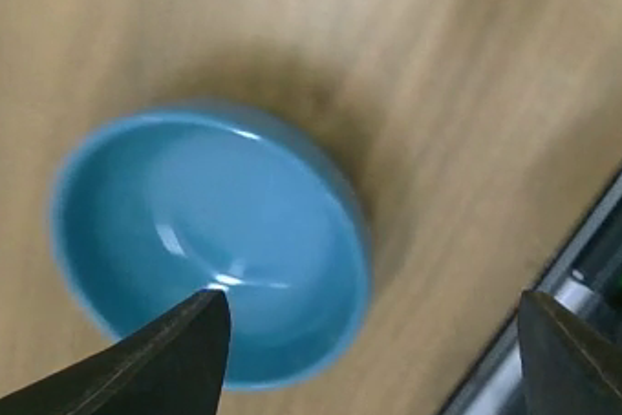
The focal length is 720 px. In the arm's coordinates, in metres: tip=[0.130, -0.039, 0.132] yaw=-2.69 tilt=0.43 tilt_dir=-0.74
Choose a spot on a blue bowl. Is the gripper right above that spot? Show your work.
Blue bowl: at (214, 242)
Going straight down, the gripper lands at: (440, 111)
Gap right in the picture ≈ -0.091 m
Gap up in the picture ≈ -0.059 m
Picture right, in the arm's axes = (cos(yaw), sin(yaw)) = (cos(-2.69), sin(-2.69)) = (-0.900, -0.436)
Picture up, in the arm's axes = (-sin(yaw), cos(yaw)) = (0.436, -0.900)
Move = gap right · picture right + gap up · picture up = -0.091 · (-0.900, -0.436) + (-0.059) · (0.436, -0.900) = (0.056, 0.093) m
New position = tip + move = (0.130, -0.039) + (0.056, 0.093) = (0.186, 0.054) m
Distance to move = √(0.056² + 0.093²) = 0.109 m
Lined up (within 0.02 m)? 0.109 ≥ 0.02, so no
